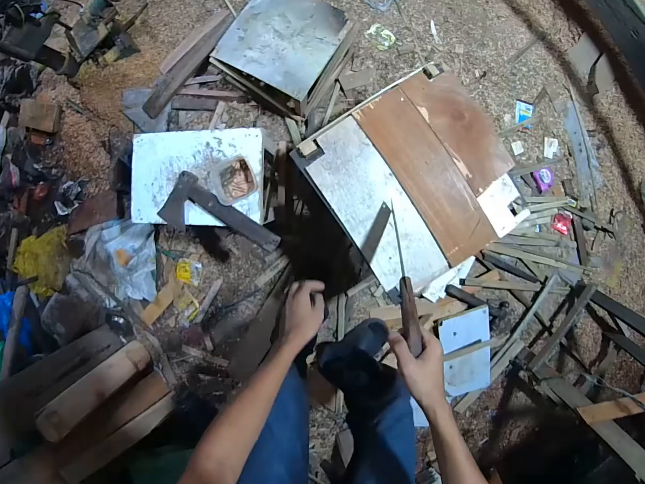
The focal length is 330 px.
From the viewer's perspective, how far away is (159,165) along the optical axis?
0.72m

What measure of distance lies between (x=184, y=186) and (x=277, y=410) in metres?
0.52

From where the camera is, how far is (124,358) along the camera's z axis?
1024 millimetres

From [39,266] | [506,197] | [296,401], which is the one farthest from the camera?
[39,266]

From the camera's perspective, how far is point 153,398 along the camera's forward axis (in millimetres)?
1056

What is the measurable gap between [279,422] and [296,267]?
2.192 ft

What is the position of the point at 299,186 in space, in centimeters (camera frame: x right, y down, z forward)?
(-7.3, -17.6, 104.4)

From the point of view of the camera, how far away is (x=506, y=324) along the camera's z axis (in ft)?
3.45

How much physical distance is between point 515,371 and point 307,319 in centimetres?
100.4

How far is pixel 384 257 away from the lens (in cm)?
68.8

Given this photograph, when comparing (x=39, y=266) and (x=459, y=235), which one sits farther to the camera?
(x=39, y=266)

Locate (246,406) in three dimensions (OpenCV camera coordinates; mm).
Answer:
(-87, 198, 355)

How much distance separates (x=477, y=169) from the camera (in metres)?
0.65

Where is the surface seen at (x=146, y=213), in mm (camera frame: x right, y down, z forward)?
(-432, -69, 736)

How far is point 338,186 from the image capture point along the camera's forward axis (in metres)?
0.69

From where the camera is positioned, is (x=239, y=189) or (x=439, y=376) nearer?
(x=439, y=376)

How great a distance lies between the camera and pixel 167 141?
713mm

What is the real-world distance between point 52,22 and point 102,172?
25.03 inches

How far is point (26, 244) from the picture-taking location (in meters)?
1.00

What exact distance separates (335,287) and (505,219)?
1.972 feet

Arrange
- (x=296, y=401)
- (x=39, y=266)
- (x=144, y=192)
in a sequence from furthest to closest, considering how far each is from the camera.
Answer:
(x=39, y=266) → (x=144, y=192) → (x=296, y=401)

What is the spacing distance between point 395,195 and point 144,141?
609 millimetres

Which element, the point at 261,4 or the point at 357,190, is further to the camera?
the point at 261,4
